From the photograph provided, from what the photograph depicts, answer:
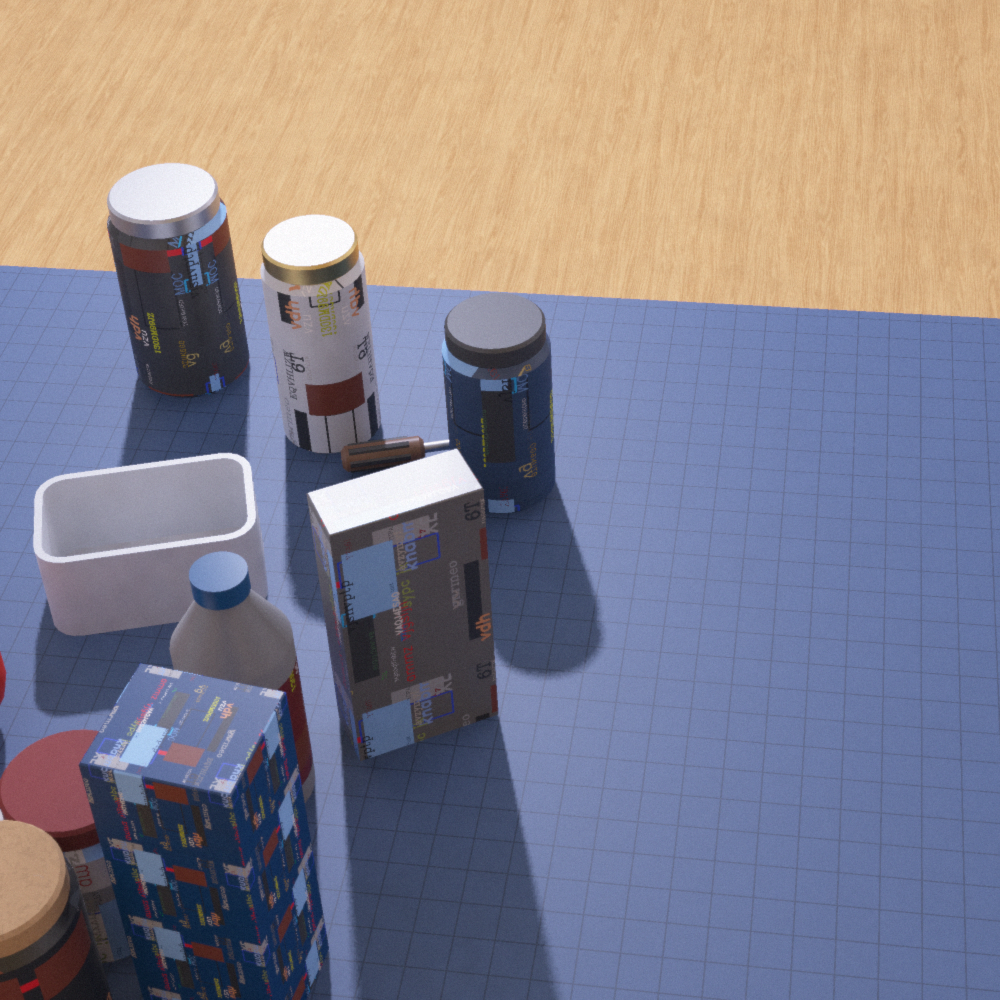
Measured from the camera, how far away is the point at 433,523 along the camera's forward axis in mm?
1038

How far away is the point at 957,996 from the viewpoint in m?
0.993

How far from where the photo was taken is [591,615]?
1.208 meters

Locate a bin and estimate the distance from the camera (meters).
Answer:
(139, 521), 1.264 meters

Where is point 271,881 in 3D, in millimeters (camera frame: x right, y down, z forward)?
(-106, 177, 927)

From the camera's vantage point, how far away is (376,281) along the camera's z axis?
2.713m

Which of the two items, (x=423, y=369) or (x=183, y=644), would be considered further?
(x=423, y=369)

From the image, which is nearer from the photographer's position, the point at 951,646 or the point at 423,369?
the point at 951,646

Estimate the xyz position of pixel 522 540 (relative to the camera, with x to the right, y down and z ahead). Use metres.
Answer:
(0.014, 0.026, 1.262)

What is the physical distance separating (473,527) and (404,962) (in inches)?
8.95

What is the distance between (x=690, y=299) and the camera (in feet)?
8.688

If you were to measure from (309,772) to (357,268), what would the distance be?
1.104ft

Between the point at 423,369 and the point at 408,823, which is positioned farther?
the point at 423,369

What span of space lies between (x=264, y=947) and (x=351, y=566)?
0.204m

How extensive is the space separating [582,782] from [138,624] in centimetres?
29.9

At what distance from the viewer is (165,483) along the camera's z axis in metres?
1.248

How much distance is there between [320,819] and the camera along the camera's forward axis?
1.098m

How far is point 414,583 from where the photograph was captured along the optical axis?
105.9 centimetres
